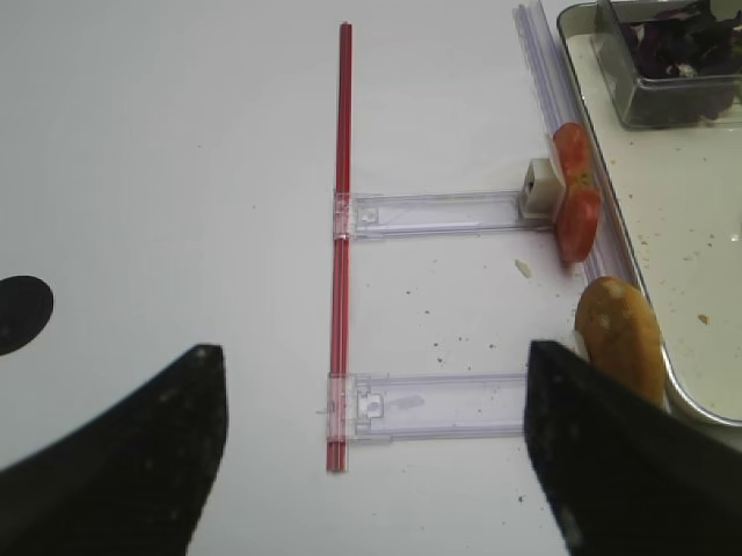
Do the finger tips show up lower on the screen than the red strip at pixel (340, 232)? Yes.
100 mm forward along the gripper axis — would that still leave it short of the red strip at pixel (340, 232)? Yes
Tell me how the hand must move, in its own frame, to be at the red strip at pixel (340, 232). Shift 2.1 cm to the left, 6.3 cm down and 27.6 cm forward.
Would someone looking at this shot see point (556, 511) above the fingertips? No.
